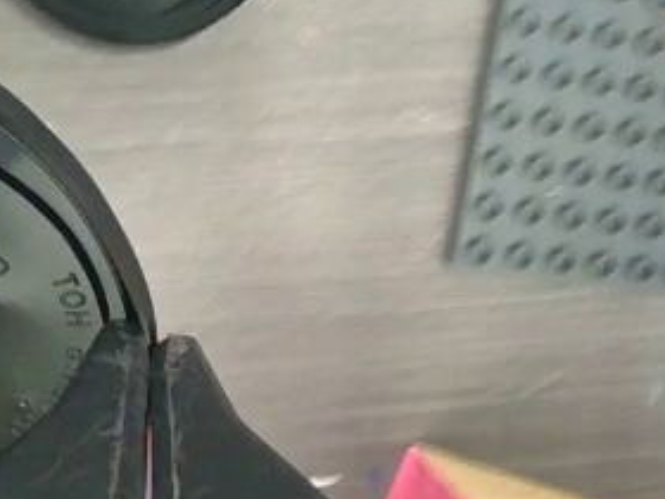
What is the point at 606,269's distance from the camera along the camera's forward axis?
1.289ft

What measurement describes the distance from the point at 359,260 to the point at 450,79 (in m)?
0.071

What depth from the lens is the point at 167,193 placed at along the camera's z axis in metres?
0.350

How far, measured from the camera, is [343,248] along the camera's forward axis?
1.225ft

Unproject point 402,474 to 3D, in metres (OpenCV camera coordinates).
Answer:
(0.024, 0.084, 0.398)

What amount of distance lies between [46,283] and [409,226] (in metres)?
0.240

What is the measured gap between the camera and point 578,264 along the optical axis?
0.391 meters

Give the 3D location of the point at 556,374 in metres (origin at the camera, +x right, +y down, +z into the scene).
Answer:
(0.083, 0.047, 0.410)

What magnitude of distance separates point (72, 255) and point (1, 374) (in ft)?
0.088

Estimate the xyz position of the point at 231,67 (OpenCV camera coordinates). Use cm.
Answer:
(-3.5, -6.2, 34.7)

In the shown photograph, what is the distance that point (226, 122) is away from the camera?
1.150 feet

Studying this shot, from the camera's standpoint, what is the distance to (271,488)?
0.088 meters

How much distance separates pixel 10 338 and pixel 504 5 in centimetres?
25.0

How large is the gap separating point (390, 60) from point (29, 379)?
0.758ft

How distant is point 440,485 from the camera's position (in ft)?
1.233

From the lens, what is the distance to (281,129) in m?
0.356

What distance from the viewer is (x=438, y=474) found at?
38.1 centimetres
